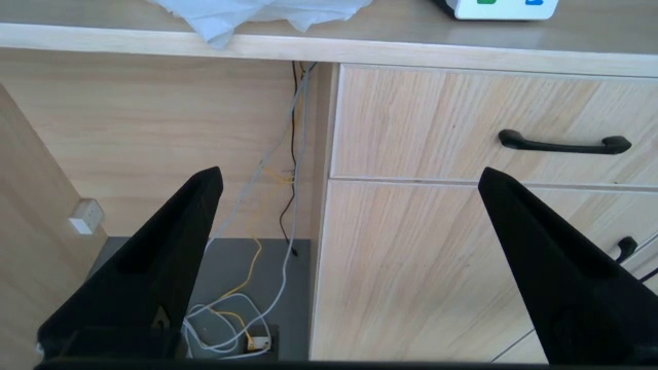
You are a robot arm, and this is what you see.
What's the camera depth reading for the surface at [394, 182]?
About 36.6 cm.
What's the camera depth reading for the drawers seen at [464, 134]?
About 32.2 cm.
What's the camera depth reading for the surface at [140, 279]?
About 7.7 cm.
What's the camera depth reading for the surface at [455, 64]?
About 26.9 cm.
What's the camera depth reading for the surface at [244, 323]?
About 108.3 cm.
